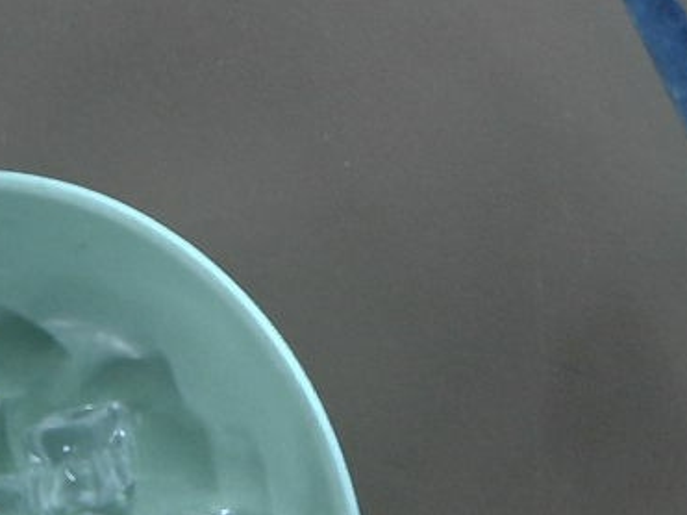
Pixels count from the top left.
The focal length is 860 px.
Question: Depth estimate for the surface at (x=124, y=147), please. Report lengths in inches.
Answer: I'd estimate 7.7 inches.

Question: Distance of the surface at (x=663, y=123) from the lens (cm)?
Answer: 18.2 centimetres or so.

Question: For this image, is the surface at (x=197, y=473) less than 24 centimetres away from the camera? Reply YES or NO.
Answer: YES

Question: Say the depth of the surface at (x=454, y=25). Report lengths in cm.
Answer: That's 18.7 centimetres.

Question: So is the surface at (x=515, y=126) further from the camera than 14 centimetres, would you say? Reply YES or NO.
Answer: YES

